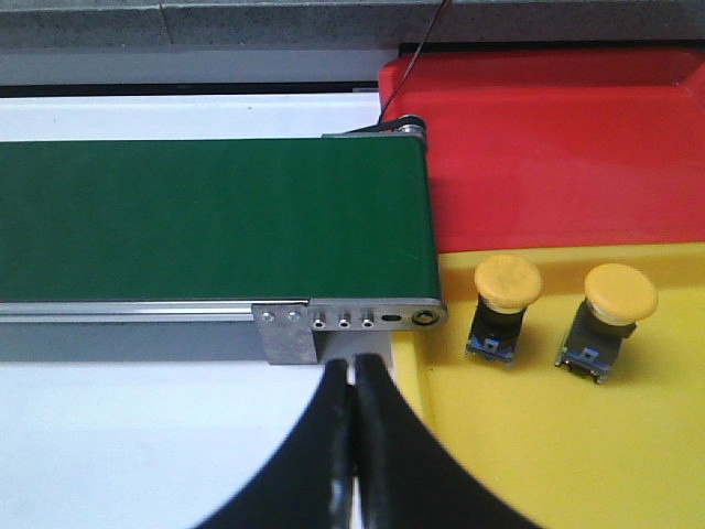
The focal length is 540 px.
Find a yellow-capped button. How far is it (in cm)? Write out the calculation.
Location: (508, 280)
Endpoints: (475, 282), (541, 282)
Span in the image = 541 - 475 = 66 px
Real span ≈ 3.7 cm
Distance from the camera = focal length * real span / span in the image = 540 * 3.7 / 66 = 30.3 cm
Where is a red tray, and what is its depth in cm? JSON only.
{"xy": [574, 148], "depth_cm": 49.5}
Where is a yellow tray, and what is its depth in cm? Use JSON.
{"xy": [578, 452], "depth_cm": 31.9}
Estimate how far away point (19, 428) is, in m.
0.34
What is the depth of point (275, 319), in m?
0.32
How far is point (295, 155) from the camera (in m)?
0.40
